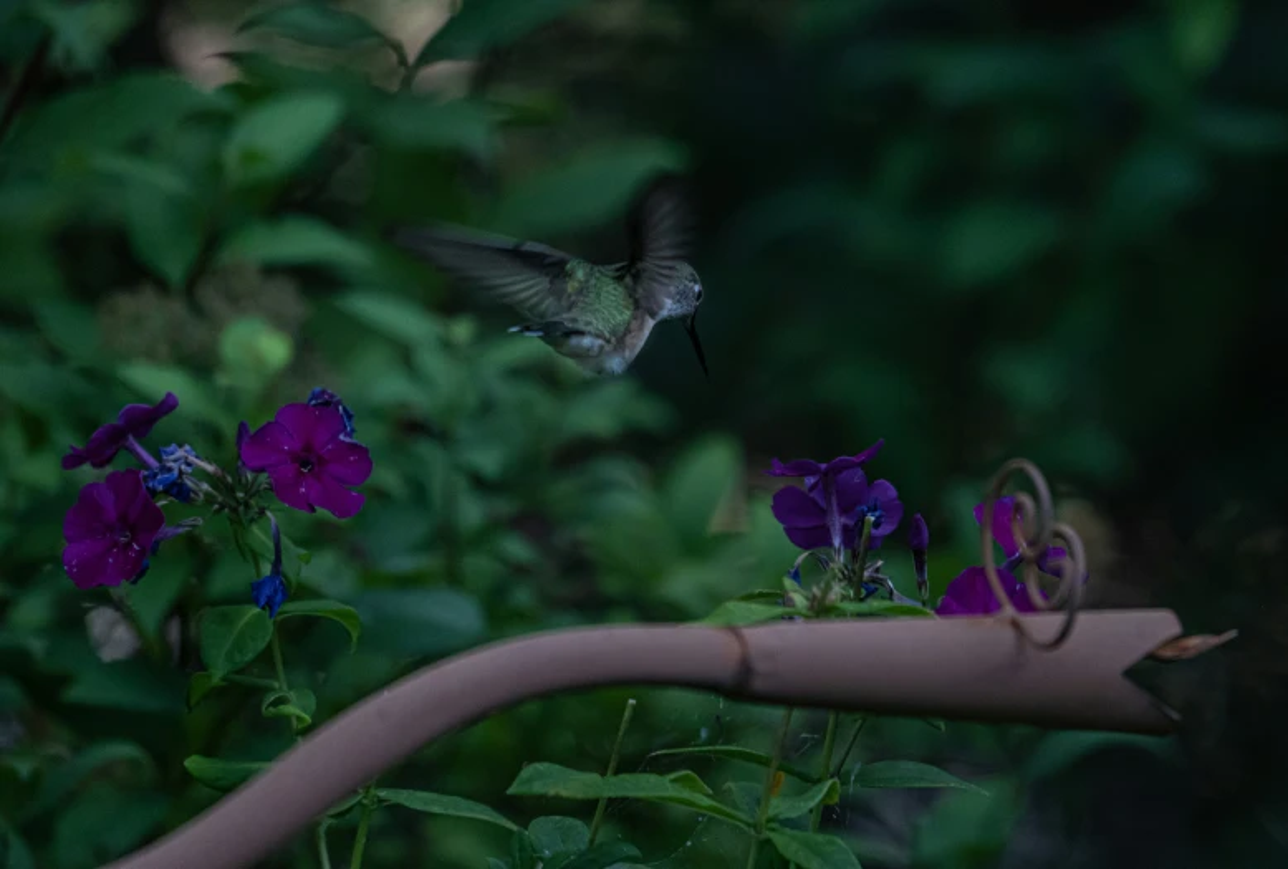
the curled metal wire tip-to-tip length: 56 mm
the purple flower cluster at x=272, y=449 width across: 103 mm
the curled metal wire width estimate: 29 mm
